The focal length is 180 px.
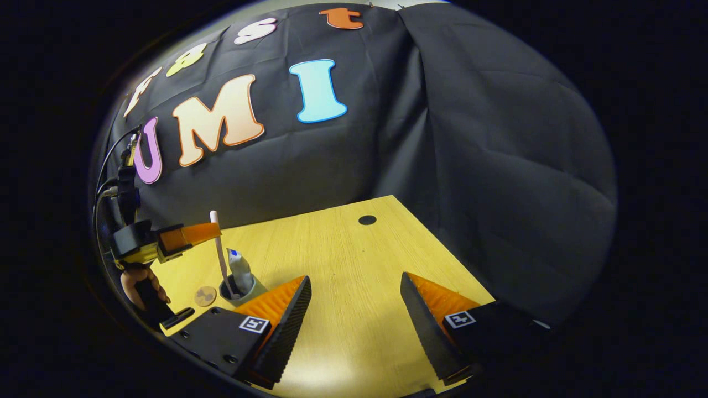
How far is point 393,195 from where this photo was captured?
0.751 meters

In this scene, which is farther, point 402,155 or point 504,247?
point 402,155

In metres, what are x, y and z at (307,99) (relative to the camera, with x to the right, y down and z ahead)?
(-0.165, -0.413, 0.507)

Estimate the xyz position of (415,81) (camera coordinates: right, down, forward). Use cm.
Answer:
(25.9, -59.6, 55.7)

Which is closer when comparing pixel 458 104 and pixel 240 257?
pixel 240 257

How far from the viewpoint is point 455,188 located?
2.128ft

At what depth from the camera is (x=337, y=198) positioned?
0.680 metres

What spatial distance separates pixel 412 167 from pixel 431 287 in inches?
26.33

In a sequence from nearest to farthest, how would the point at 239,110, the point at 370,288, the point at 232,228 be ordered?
the point at 370,288
the point at 239,110
the point at 232,228

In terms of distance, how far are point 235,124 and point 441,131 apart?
2.565 ft

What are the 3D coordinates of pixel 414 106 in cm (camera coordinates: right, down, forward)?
(24.6, -45.6, 60.1)

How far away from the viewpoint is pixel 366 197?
0.714 metres

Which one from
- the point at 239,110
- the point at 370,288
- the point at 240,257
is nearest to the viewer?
the point at 240,257

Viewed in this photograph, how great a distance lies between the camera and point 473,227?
601mm

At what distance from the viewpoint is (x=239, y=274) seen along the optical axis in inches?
9.06

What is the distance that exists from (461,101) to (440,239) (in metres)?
0.743

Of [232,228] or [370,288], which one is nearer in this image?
[370,288]

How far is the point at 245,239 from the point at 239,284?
0.346 m

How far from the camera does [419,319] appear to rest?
0.088 meters

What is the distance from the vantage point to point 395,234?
458 millimetres

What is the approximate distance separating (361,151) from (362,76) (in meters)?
0.352

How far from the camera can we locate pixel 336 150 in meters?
0.602

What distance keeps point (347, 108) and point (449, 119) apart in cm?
38.9
